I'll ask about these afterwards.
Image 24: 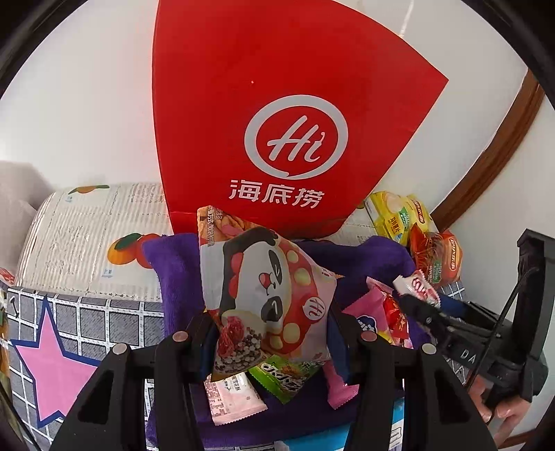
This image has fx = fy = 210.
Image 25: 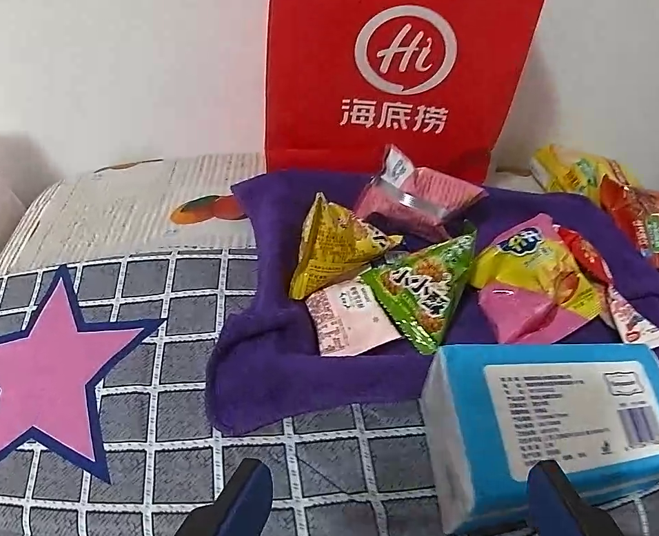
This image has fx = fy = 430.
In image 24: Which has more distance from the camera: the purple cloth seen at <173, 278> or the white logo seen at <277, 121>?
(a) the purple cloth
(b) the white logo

(a) the purple cloth

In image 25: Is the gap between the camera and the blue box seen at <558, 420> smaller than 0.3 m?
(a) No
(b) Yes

(b) Yes

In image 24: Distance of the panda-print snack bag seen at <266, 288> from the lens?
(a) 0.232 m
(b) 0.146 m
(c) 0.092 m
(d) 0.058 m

(c) 0.092 m

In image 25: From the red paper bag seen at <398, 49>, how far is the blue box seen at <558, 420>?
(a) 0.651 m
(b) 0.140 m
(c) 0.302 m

(c) 0.302 m

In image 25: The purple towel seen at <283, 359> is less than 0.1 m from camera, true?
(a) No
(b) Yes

(a) No

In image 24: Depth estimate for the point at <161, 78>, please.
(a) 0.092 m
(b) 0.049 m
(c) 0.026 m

(a) 0.092 m

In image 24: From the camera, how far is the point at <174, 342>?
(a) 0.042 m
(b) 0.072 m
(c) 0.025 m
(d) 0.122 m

(b) 0.072 m

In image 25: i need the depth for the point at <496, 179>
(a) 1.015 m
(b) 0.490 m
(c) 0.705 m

(b) 0.490 m

